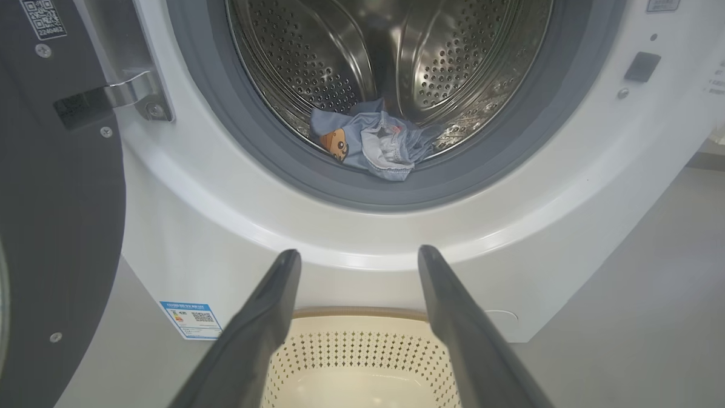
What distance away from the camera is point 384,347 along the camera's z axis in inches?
16.38

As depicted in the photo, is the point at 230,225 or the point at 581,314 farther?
the point at 581,314

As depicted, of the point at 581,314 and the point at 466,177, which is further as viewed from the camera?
the point at 581,314

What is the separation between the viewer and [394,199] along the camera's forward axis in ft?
0.98

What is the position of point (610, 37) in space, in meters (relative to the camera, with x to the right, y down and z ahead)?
(0.179, -0.121, 0.202)

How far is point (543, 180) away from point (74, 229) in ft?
1.22

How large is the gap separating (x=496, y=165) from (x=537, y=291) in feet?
0.69

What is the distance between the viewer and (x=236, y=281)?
1.134 feet

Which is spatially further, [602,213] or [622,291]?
[622,291]

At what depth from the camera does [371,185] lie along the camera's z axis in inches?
11.76

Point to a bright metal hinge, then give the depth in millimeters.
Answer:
(131,94), 202 millimeters

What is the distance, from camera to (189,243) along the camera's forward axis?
30.4cm

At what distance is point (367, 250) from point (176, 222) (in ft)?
0.64

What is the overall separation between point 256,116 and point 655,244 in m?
0.93

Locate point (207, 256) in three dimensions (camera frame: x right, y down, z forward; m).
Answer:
(-0.164, 0.056, 0.317)

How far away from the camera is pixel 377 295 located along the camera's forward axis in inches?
14.63

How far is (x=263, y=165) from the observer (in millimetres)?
269

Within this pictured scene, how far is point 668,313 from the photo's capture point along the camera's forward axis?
1.751 ft
